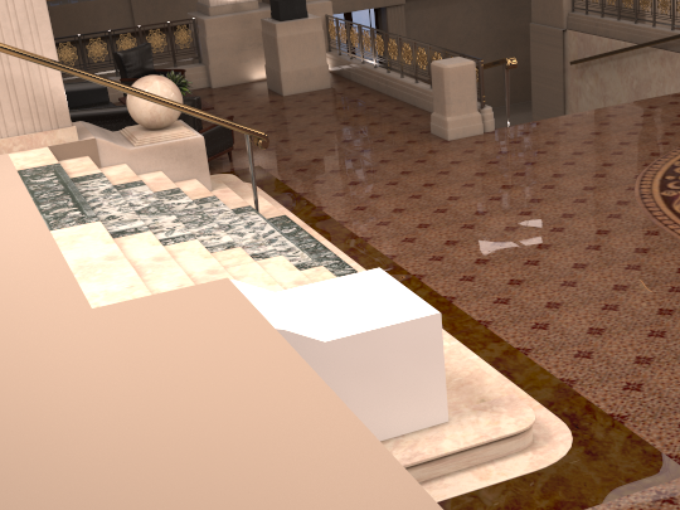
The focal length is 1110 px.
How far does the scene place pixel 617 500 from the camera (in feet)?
17.9

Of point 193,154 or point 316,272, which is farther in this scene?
point 193,154

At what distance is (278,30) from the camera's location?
1524 centimetres

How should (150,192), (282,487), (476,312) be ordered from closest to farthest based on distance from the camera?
(282,487), (476,312), (150,192)

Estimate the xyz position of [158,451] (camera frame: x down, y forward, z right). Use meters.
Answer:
(0.79, 4.46, -0.74)

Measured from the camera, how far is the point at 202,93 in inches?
637

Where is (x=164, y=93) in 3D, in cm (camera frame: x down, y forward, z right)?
(-142, 1015, -156)

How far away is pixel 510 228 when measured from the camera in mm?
9488

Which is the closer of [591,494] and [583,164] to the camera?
[591,494]

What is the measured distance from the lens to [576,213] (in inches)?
381

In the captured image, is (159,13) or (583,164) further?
(159,13)

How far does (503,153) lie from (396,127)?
6.09 feet

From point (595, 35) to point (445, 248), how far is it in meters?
9.55

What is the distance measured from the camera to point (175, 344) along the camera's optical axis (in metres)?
5.46

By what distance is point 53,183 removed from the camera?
854cm

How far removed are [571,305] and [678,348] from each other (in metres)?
1.00

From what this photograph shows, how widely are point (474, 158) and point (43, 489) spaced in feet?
26.4

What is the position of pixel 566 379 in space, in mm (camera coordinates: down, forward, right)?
(769, 6764, 1396)

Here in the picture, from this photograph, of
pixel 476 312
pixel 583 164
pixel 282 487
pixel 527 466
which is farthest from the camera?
pixel 583 164

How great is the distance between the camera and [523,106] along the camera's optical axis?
86.9ft

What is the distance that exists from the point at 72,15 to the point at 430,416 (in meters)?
17.8

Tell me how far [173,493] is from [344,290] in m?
2.38

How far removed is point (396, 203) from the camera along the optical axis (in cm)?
1047
